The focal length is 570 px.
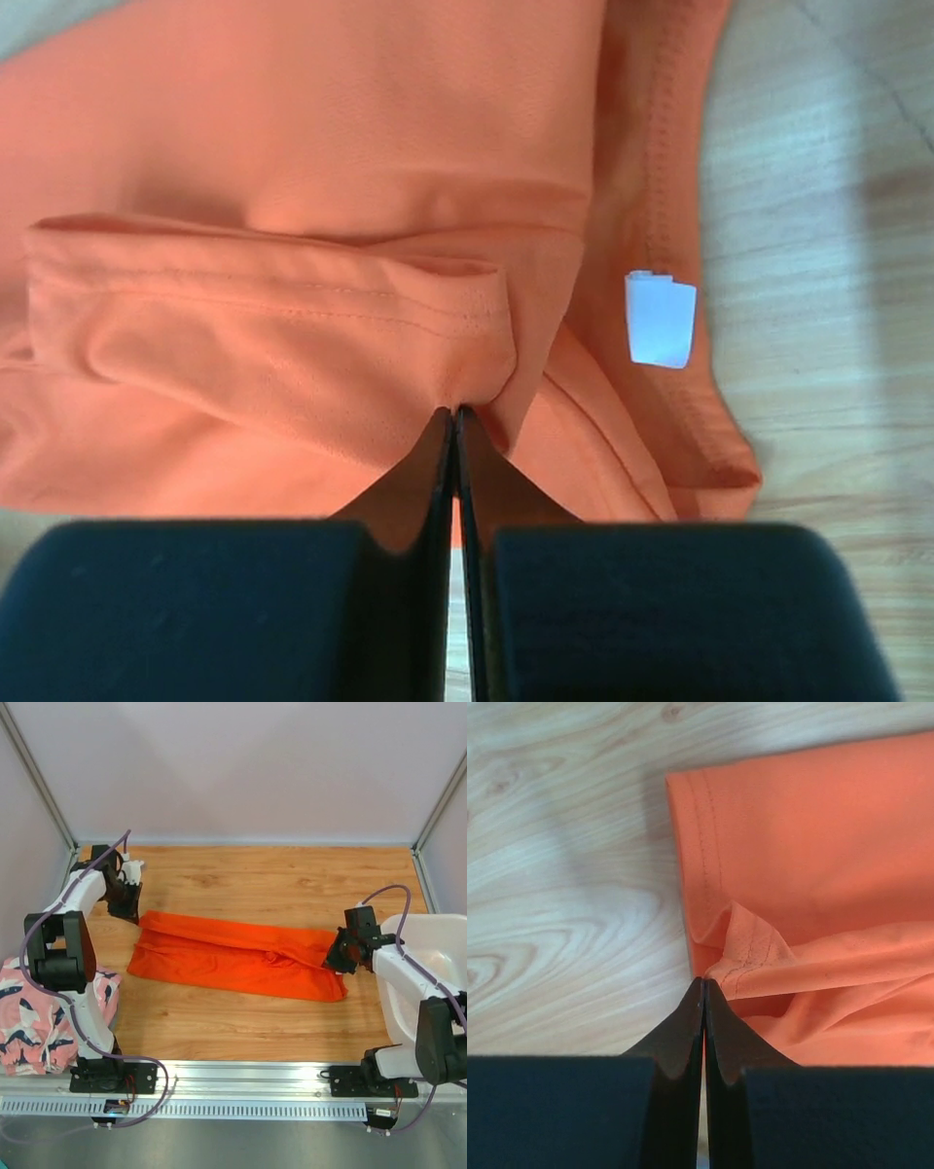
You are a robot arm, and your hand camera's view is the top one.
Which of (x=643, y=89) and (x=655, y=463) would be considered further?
(x=655, y=463)

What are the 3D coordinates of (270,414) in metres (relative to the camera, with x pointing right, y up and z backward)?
(-0.064, -0.022, -0.192)

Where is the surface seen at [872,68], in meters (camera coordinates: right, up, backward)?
(0.091, 0.061, -0.122)

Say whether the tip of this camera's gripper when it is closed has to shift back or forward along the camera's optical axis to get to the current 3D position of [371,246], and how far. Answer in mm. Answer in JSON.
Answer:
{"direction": "forward", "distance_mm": 22}

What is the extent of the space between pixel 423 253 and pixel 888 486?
150mm

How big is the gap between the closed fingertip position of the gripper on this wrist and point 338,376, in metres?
0.050

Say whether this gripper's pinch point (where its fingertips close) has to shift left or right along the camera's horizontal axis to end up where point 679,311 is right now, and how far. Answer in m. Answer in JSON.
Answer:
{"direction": "right", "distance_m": 0.060}

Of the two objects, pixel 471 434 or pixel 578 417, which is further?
pixel 578 417

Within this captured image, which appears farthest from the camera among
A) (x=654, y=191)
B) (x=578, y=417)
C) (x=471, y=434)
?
(x=578, y=417)

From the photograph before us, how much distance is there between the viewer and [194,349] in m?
0.199

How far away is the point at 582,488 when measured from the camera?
18.1 centimetres

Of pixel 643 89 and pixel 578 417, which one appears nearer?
pixel 643 89

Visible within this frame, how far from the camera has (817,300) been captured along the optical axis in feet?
0.482

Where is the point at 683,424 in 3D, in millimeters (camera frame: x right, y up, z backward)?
(68, -23, -171)

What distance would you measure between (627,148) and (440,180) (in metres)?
0.050

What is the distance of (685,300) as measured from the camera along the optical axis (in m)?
0.151

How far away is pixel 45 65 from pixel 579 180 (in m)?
0.191

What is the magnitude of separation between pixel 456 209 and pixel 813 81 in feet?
0.297

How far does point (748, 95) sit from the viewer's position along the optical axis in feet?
0.435

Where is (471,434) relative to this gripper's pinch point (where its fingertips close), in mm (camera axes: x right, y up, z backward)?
(4, 1, 24)

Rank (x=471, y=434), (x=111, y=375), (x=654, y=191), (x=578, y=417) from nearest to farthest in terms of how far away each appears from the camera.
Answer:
(x=471, y=434) < (x=654, y=191) < (x=578, y=417) < (x=111, y=375)

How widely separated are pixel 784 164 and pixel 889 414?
76 millimetres

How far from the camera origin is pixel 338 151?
0.166m

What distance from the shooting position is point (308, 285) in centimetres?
17.7

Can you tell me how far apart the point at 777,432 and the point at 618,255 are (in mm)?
72

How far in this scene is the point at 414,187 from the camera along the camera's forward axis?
0.161 m

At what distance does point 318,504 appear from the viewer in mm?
229
